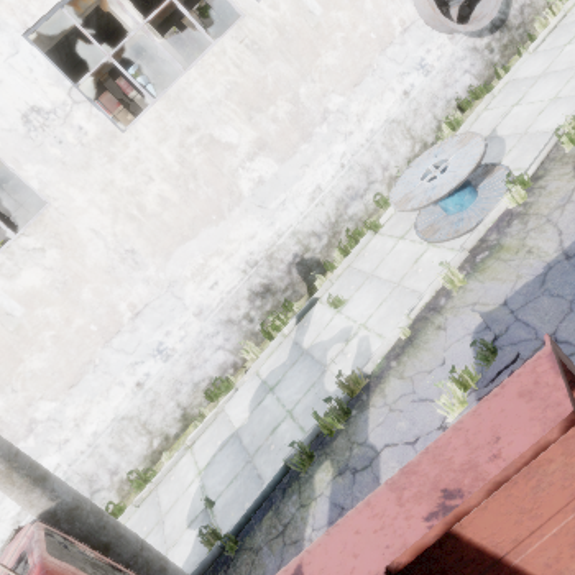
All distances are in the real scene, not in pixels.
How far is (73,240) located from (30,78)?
328 centimetres

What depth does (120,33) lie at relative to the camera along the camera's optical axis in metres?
25.8

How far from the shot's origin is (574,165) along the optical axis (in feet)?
28.3

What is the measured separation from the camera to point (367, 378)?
8754mm

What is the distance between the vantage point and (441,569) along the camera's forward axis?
3060 mm

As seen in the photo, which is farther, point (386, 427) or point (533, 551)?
point (386, 427)

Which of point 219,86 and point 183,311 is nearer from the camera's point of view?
point 219,86

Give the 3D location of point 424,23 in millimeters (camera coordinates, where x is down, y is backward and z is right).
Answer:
(-6389, -11989, 3319)

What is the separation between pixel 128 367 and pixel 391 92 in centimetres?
859

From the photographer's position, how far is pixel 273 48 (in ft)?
35.7

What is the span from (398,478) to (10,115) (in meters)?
9.81

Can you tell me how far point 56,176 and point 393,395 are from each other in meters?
7.37

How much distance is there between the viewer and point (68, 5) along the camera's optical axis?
11746mm

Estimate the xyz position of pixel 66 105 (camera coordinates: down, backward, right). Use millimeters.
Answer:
(-3596, -9736, -4380)

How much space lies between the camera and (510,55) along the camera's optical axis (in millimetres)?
12976

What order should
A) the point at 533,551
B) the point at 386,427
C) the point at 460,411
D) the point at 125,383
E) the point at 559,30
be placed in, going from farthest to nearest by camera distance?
the point at 559,30 → the point at 125,383 → the point at 386,427 → the point at 460,411 → the point at 533,551

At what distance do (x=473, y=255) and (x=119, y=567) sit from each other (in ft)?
21.8

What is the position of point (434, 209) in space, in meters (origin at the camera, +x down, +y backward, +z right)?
(-1.65, -10.71, 2.96)

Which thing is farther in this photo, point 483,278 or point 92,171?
point 92,171

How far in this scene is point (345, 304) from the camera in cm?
1080

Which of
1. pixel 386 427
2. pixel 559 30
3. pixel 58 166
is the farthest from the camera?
pixel 559 30

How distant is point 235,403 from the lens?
441 inches

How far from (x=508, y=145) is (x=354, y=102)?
3487mm
